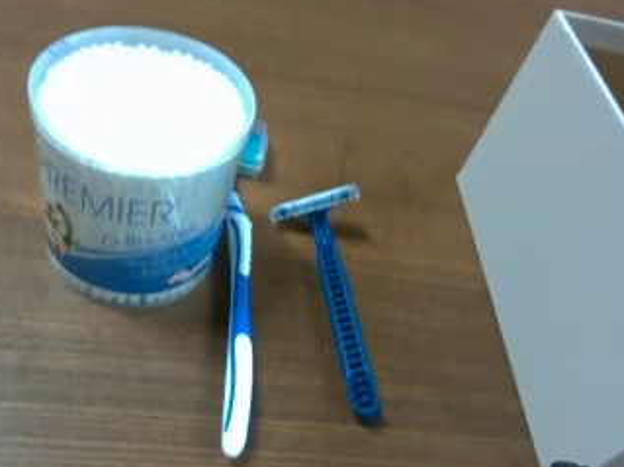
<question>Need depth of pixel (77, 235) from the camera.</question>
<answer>22.3 centimetres</answer>
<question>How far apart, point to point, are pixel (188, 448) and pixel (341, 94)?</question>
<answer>25.1 centimetres</answer>
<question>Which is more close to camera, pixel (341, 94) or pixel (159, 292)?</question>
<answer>Pixel (159, 292)</answer>
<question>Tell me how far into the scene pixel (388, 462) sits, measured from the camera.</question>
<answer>23.8 centimetres</answer>
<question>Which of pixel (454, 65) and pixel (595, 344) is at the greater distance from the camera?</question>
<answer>Pixel (454, 65)</answer>
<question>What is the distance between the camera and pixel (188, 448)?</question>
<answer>21.9 centimetres</answer>
